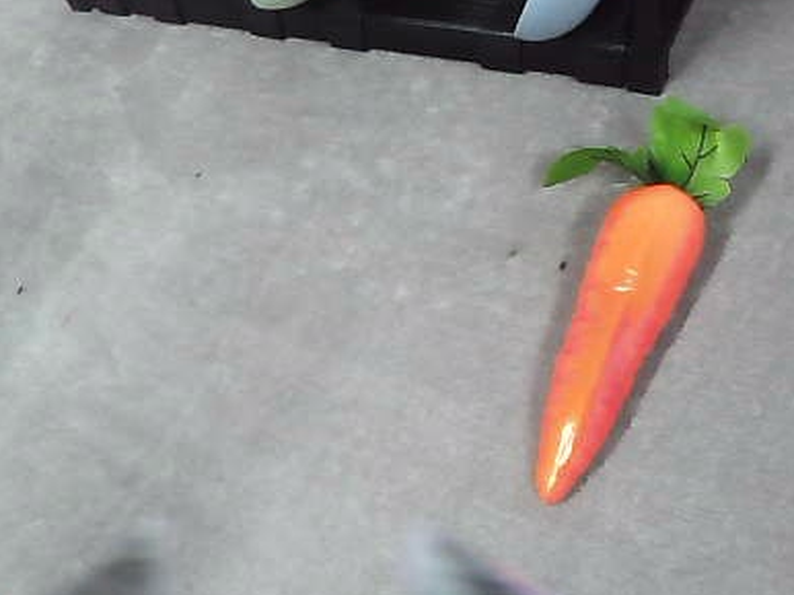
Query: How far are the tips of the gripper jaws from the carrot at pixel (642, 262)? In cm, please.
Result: 29.2
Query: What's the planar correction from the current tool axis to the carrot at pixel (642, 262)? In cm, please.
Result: right 14.3 / down 2.2
